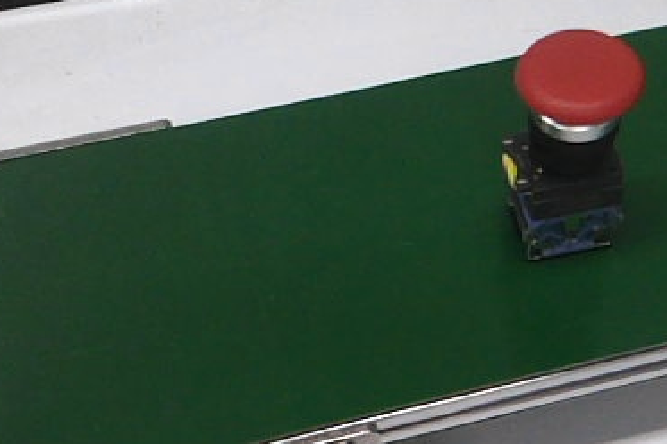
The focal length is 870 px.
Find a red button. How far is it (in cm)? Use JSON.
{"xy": [580, 76], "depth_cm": 26.6}
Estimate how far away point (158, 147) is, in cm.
35.4
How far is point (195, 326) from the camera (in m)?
0.31
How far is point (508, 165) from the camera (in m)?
0.30
